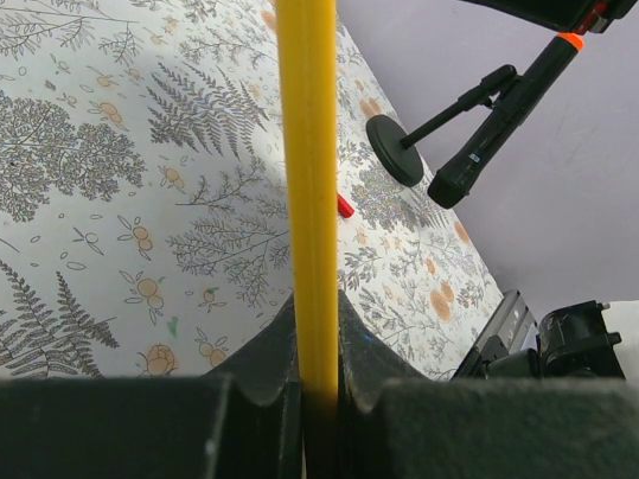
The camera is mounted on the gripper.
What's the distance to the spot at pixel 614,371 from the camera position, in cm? 43.7 centimeters.
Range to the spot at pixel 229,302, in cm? 31.5 centimeters.
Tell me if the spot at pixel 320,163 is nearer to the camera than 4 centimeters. Nope.
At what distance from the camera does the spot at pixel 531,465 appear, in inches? 1.2 inches.
